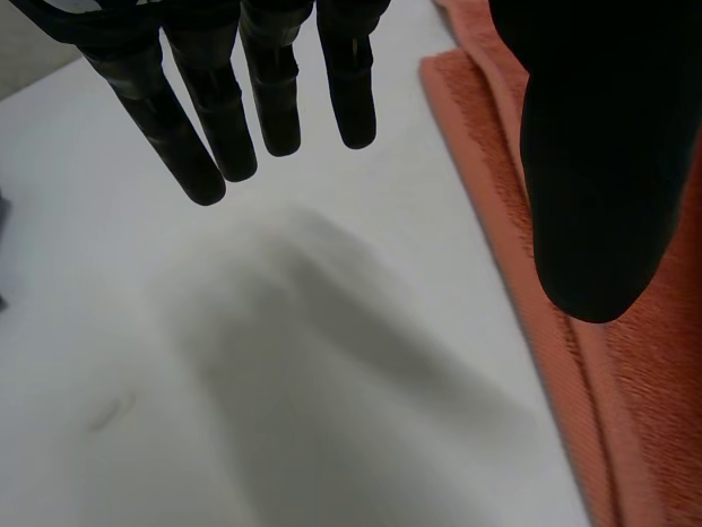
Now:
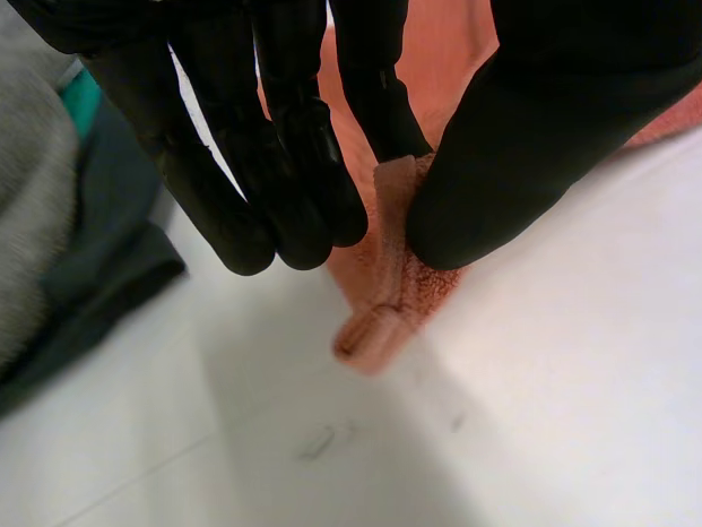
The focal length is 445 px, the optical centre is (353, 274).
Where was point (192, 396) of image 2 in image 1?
[2, 407]
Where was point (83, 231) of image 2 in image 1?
out of view
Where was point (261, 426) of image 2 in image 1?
[61, 415]
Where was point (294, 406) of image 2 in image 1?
[89, 392]
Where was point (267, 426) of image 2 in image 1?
[66, 414]
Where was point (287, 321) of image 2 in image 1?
[87, 326]
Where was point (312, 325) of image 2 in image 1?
[107, 323]
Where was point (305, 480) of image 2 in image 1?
[94, 446]
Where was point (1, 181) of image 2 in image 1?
out of view
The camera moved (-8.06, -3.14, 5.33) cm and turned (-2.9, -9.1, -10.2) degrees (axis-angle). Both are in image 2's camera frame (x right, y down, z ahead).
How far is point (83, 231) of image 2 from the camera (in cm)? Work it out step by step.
In image 1: out of view, so can't triangulate
Depth ~ 26.4 cm
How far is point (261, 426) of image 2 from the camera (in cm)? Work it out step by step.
In image 1: (61, 415)
Lens distortion: small
Corrected for the turn = (61, 415) rotated by (2.9, 9.1, 10.2) degrees = (140, 337)
Parallax in x = 140 - 261 = -121 px
Pixels from centre = 140 - 353 = -213 px
Depth = (focal length * move right - pixels from centre * move ahead) / parallax = (445 * (-8.06) - (-213) * 5.33) / (-121) = (-3586.7 - (-1135.29)) / (-121) = -2451.41 / (-121) = 20.3 cm
